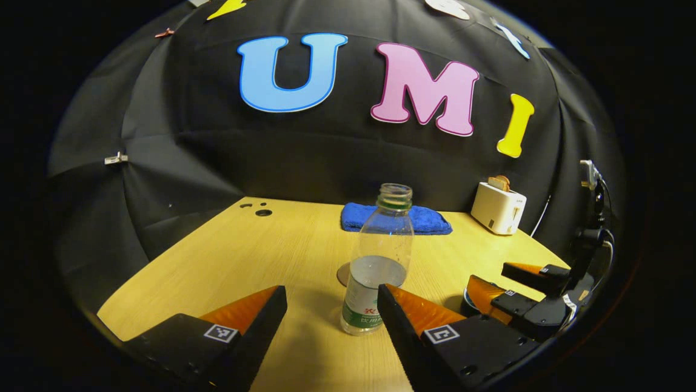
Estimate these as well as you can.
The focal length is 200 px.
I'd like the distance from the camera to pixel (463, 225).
24 in
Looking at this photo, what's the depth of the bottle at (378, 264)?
6 in
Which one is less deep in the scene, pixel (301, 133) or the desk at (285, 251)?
the desk at (285, 251)
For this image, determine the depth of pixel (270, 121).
20 in
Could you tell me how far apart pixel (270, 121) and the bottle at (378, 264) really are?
21 in
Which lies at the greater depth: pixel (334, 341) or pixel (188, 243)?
pixel (188, 243)
